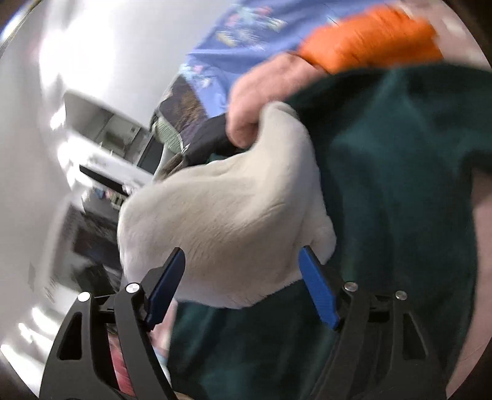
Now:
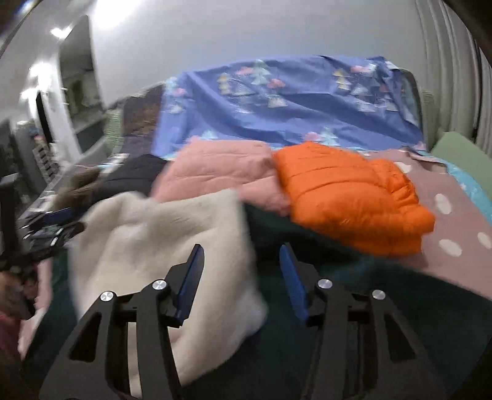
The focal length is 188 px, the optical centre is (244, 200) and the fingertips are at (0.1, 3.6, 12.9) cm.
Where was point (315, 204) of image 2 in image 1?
[334, 51]
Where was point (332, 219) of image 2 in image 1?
[350, 54]
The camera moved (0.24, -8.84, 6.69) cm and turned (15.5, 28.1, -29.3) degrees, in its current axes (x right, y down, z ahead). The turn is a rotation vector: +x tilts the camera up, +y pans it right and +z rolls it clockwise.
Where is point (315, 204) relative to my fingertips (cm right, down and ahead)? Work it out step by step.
Match in image 1: (334, 51)
Lens distortion: too large to triangulate
Depth ≈ 20.8 cm
Right of the camera ≈ 8.2 cm
Down from the camera ≈ 0.5 cm
Offset = (right, down, depth) - fingertips = (8.2, 0.5, 20.8) - (0.1, 3.6, 12.9) = (8.1, -3.1, 7.9) cm
Between the fingers? no
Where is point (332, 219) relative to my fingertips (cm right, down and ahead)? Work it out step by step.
Match in image 1: (350, 54)
Lens distortion: too large to triangulate
Depth ≈ 19.5 cm
Right of the camera ≈ 9.9 cm
Down from the camera ≈ 2.2 cm
Offset = (right, down, depth) - fingertips = (9.9, 2.2, 19.5) - (0.1, 3.6, 12.9) = (9.8, -1.4, 6.6) cm
Between the fingers? no
